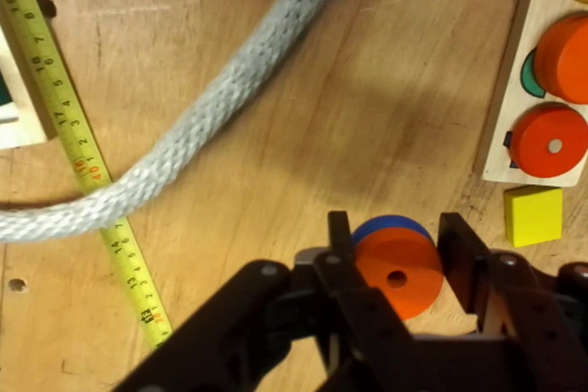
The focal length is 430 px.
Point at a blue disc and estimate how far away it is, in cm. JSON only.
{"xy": [390, 224], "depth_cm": 16.9}
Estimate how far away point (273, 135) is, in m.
0.23
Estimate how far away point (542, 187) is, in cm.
24.0
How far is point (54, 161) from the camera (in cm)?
22.5
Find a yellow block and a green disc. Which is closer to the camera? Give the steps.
Yellow block: pixel (534, 217), depth: about 24.2 cm
Green disc: pixel (532, 76), depth: about 20.7 cm
Compare the depths: 20.7 < 24.2
Closer to the camera: green disc
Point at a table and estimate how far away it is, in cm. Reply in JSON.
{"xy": [293, 199], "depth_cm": 24.2}
